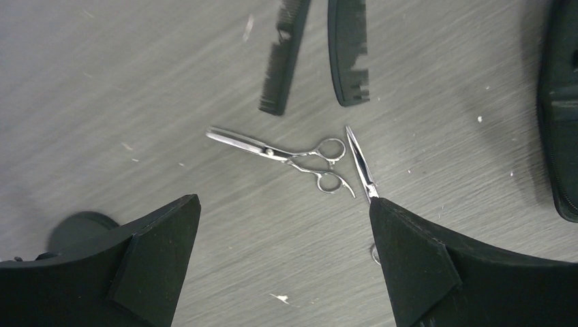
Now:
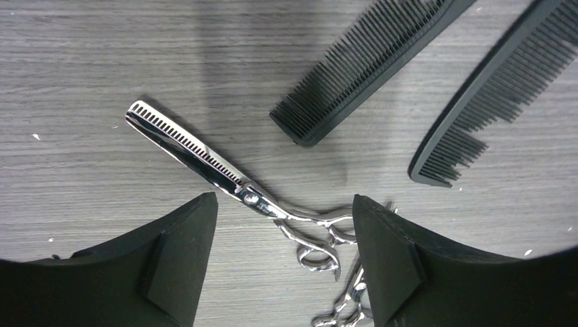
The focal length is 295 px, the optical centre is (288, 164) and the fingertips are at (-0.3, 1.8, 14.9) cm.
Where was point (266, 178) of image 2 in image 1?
[275, 141]
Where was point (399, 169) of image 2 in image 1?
[334, 104]
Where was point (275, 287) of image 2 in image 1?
[321, 223]
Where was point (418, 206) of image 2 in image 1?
[364, 121]
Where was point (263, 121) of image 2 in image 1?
[258, 114]
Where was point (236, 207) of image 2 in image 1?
[269, 166]
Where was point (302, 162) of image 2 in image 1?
[286, 125]
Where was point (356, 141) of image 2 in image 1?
[303, 101]
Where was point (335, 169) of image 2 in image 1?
[303, 121]
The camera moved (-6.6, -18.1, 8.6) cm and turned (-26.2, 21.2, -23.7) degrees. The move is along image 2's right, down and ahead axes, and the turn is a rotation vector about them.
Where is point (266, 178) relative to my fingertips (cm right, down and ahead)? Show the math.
Match in image 1: (275, 141)
Lens distortion: small
With the camera's turn undone = (275, 141) rotated by (26.2, -21.2, 23.7) degrees = (194, -49)
Parallax in y = -49 − 178 = -227 px
Pixels from centre = -49 − 164 = -213 px
Depth = (focal length × move down − pixels from centre × move ahead) ÷ parallax = (295 × (-18.1) − (-213) × 8.6) ÷ (-227) = (-5339.5 − (-1831.8)) ÷ (-227) = -3507.7 ÷ (-227) = 15.5 cm
Right of the camera = (x − centre x) × depth ÷ focal length = (266 − 288) × 15.5 ÷ 295 = -1.2 cm
Down from the camera = (y − centre y) × depth ÷ focal length = (178 − 164) × 15.5 ÷ 295 = 0.7 cm
From the fingertips = (right, down, depth) − fingertips = (-1.2, 0.7, 15.5) − (-0.3, 1.8, 14.9) = (-0.9, -1.1, 0.6) cm
Is that point where the fingertips would close? maybe
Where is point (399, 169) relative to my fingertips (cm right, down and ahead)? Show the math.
Match in image 1: (334, 104)
Lens distortion: small
With the camera's turn undone = (334, 104) rotated by (26.2, -21.2, 23.7) degrees = (280, -53)
Parallax in y = -53 − 169 = -222 px
Pixels from centre = -53 − 164 = -217 px
Depth = (focal length × move down − pixels from centre × move ahead) ÷ parallax = (295 × (-18.1) − (-217) × 8.6) ÷ (-222) = (-5339.5 − (-1866.2)) ÷ (-222) = -3473.3 ÷ (-222) = 15.6 cm
Right of the camera = (x − centre x) × depth ÷ focal length = (399 − 288) × 15.6 ÷ 295 = 5.9 cm
Down from the camera = (y − centre y) × depth ÷ focal length = (169 − 164) × 15.6 ÷ 295 = 0.3 cm
From the fingertips = (right, down, depth) − fingertips = (5.9, 0.3, 15.6) − (-0.3, 1.8, 14.9) = (6.2, -1.5, 0.7) cm
Is that point where the fingertips would close? no
